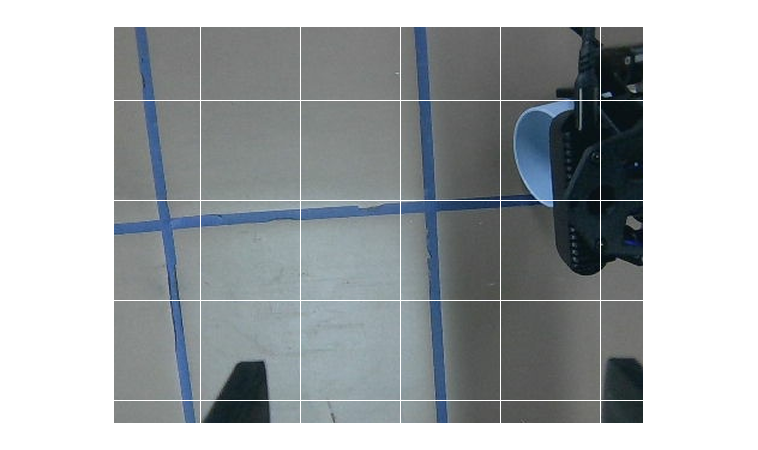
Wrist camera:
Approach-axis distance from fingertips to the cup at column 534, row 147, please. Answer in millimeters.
302 millimeters

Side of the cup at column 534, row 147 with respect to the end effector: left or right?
right

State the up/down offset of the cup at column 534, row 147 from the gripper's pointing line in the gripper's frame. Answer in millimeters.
up 47 millimeters

